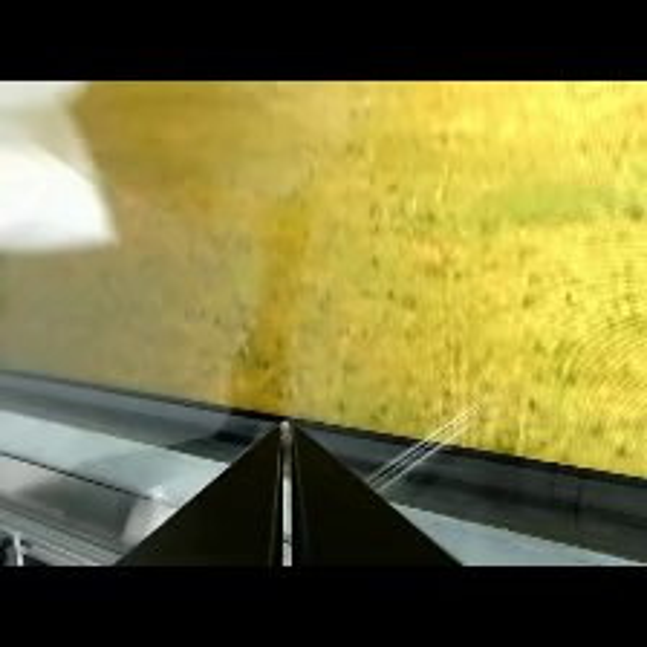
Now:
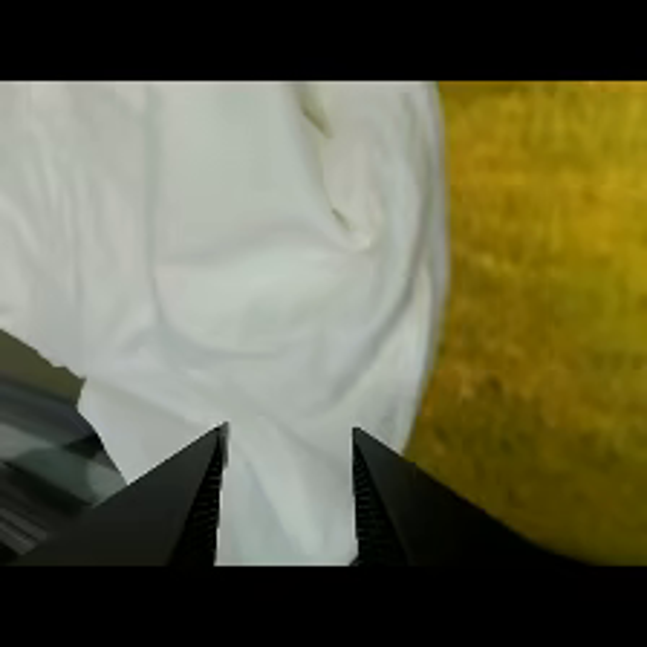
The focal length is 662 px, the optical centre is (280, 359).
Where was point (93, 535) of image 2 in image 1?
on the gripper
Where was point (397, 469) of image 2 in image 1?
on the gripper
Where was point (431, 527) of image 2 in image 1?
on the gripper
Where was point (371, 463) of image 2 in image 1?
on the gripper
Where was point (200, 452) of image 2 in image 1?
on the gripper
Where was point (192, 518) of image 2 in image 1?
on the gripper
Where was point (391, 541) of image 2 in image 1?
on the gripper
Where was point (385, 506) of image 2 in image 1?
on the gripper
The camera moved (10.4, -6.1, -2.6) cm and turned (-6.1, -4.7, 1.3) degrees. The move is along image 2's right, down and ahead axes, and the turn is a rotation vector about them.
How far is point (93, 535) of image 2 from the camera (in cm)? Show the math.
In image 1: it moves with the camera, so can't triangulate
Depth ~ 12.9 cm
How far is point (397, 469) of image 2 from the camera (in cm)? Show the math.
In image 1: it moves with the camera, so can't triangulate
Depth ~ 16.6 cm
